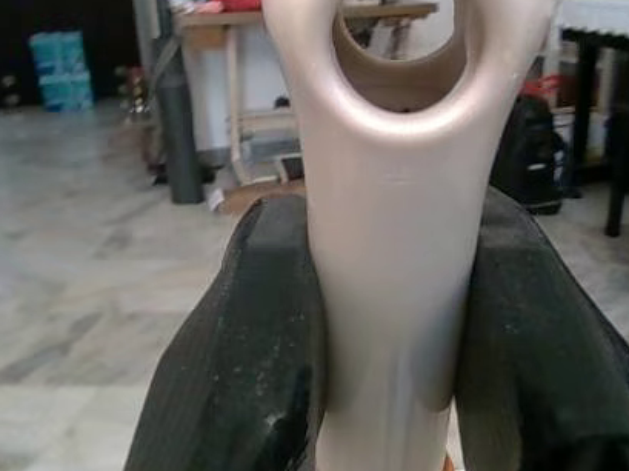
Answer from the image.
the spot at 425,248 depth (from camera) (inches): 3
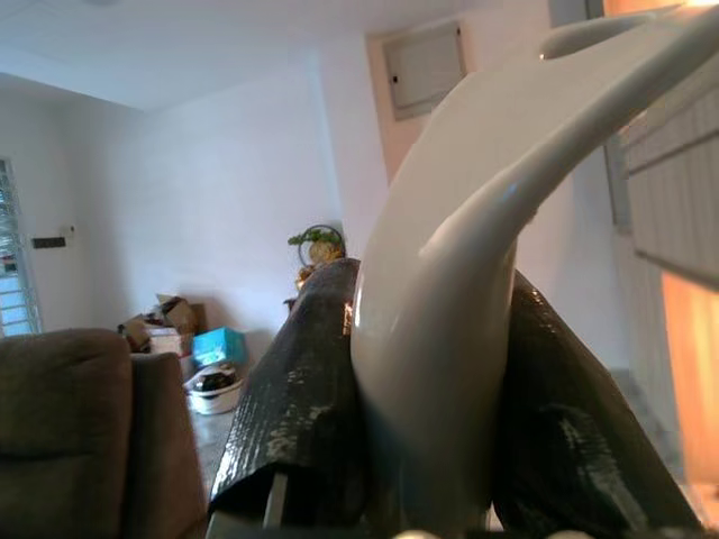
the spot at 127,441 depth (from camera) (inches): 36
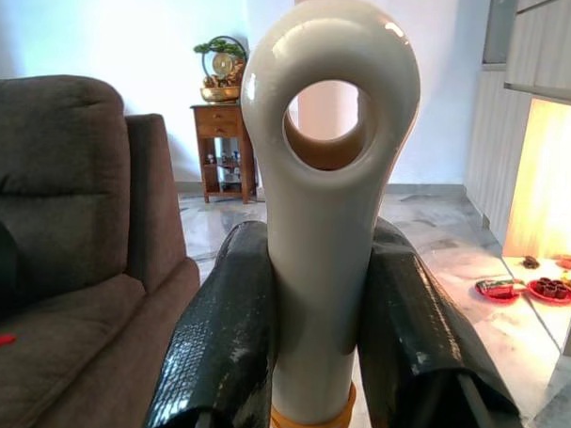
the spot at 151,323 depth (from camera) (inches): 34
